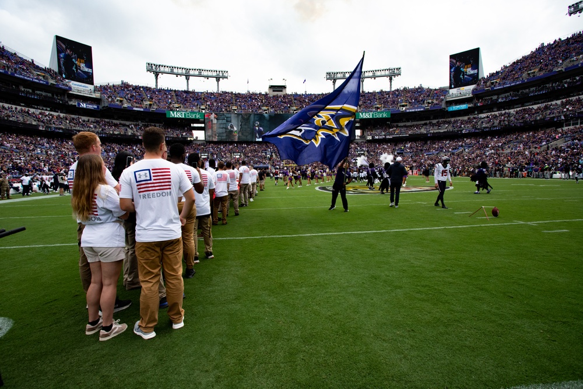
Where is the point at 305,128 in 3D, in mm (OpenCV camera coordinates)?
(463, -2228, 9883)

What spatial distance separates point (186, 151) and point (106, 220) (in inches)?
2303

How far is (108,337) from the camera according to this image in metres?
3.00

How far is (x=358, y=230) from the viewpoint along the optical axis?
24.6 feet

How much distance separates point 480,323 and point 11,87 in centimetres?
5938

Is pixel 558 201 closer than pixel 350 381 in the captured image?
No

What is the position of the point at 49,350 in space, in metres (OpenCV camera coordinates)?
(-2.30, 1.48, 2.79)

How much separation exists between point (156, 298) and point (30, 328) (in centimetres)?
154

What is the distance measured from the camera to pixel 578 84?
4216 cm

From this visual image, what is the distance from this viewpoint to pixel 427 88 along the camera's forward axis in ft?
220

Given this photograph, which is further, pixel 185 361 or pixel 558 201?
pixel 558 201

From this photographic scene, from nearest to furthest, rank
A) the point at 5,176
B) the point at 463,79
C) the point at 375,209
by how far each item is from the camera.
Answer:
the point at 375,209, the point at 5,176, the point at 463,79

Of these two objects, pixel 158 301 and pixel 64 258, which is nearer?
pixel 158 301

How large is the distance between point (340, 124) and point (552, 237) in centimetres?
629

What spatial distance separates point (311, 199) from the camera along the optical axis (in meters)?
14.6

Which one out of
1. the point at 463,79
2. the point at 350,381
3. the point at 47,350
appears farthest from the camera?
the point at 463,79

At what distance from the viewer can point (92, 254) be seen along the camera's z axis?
2955 mm

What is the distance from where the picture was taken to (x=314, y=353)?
2.62m

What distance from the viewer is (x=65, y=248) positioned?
6.56 meters

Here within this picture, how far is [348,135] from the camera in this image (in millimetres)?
9703

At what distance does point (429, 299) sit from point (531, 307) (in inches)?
42.5

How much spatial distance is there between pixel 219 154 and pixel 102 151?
19.4 meters

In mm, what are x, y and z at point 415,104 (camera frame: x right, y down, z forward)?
(27657, -20043, 65250)
